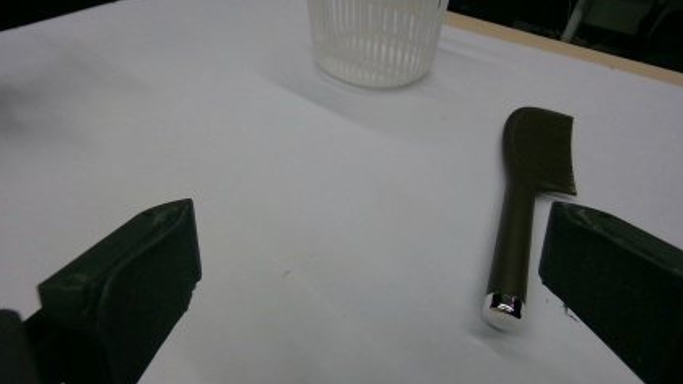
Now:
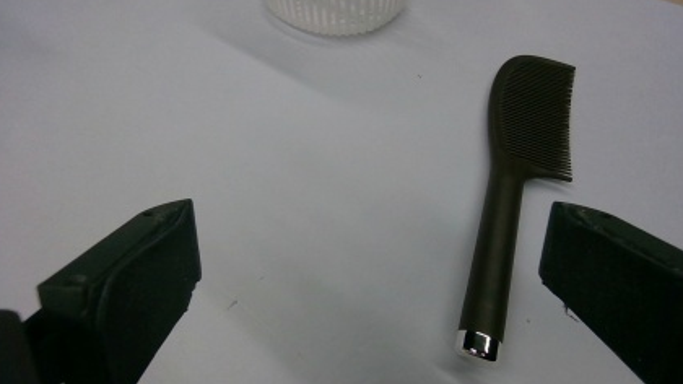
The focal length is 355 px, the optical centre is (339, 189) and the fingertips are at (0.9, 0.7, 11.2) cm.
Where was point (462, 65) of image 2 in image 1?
[479, 113]
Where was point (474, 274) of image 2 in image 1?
[496, 255]
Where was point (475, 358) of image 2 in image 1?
[502, 316]
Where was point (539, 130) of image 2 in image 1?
[546, 158]
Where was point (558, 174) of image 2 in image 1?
[565, 190]
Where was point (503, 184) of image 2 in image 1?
[518, 192]
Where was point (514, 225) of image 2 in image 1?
[529, 225]
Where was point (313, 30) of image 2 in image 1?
[355, 82]
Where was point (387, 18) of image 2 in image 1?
[416, 77]
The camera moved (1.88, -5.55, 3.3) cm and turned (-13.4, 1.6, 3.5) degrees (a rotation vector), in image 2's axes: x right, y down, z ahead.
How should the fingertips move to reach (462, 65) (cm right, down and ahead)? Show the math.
Match in image 1: (479, 113)
Lens distortion: small
Without the rotation = (479, 113) rotated by (13.4, -1.6, -3.5) degrees = (471, 12)
Parallax in y = 12 - 65 = -53 px
Pixels from centre = 12 - 189 = -177 px
Depth = (focal length · move down - pixels from centre · move ahead) / parallax = (355 · (-5.55) - (-177) · 3.3) / (-53) = (-1970.25 - (-584.1)) / (-53) = -1386.15 / (-53) = 26.2 cm
Right of the camera = (x - centre x) · depth / focal length = (462 - 339) · 26.2 / 355 = 9.1 cm
Down from the camera = (y - centre y) · depth / focal length = (65 - 189) · 26.2 / 355 = -9.2 cm
Offset = (right, down, depth) - fingertips = (9.1, -9.2, 26.2) - (0.9, 0.7, 11.2) = (8.2, -9.9, 15.0) cm
Would closing now pinch that exact spot? no
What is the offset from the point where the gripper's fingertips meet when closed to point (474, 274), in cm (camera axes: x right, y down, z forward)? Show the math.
Match in image 1: (496, 255)
Lens distortion: small
Without the rotation = (496, 255) rotated by (13.4, -1.6, -3.5) degrees = (484, 162)
Parallax in y = 162 - 274 = -112 px
Pixels from centre = 162 - 189 = -27 px
Depth = (focal length · move down - pixels from centre · move ahead) / parallax = (355 · (-5.55) - (-27) · 3.3) / (-112) = (-1970.25 - (-89.1)) / (-112) = -1881.15 / (-112) = 16.8 cm
Right of the camera = (x - centre x) · depth / focal length = (474 - 339) · 16.8 / 355 = 6.4 cm
Down from the camera = (y - centre y) · depth / focal length = (274 - 189) · 16.8 / 355 = 4.0 cm
Offset = (right, down, depth) - fingertips = (6.4, 4.0, 16.8) - (0.9, 0.7, 11.2) = (5.5, 3.3, 5.6) cm
Would closing now pinch that exact spot? no
